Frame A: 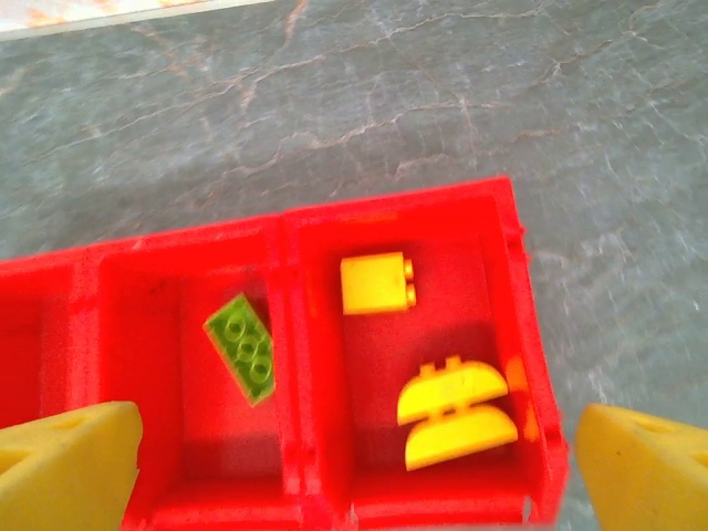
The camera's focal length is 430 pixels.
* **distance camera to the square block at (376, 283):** 26.1 centimeters
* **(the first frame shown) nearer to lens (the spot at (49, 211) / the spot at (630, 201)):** the spot at (630, 201)
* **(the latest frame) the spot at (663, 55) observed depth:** 28.7 centimeters
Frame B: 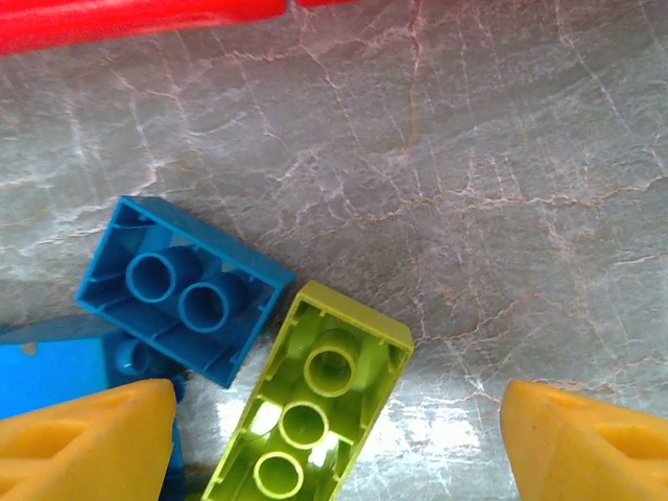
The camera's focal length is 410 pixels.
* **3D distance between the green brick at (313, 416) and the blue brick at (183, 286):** 5.0 centimeters
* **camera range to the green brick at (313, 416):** 11.2 centimeters
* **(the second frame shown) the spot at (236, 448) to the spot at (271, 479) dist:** 1.3 centimeters
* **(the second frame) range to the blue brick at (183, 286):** 11.0 centimeters
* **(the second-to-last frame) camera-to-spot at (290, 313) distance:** 22.3 centimeters
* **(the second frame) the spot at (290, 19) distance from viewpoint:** 11.7 centimeters
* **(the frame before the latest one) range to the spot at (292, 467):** 20.8 centimeters
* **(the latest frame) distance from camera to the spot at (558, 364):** 11.8 centimeters
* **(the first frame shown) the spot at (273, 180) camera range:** 32.4 centimeters
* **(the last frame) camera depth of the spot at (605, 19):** 10.9 centimeters
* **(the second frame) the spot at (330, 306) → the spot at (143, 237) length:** 6.1 centimeters
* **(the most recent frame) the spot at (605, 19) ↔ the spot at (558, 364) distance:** 9.6 centimeters
